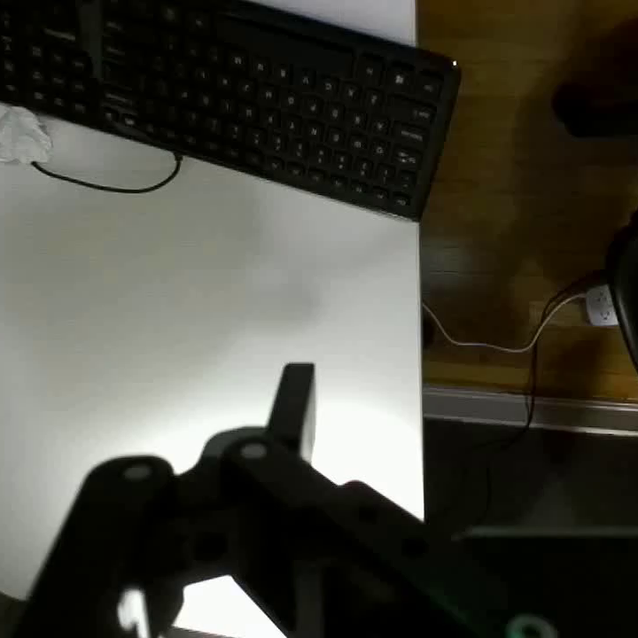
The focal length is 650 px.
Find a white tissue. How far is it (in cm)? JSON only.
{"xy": [22, 143], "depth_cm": 58.4}
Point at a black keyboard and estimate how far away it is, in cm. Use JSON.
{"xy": [227, 81], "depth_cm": 53.1}
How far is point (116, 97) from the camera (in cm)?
55.5
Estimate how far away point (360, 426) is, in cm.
75.4
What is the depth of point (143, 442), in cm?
85.3
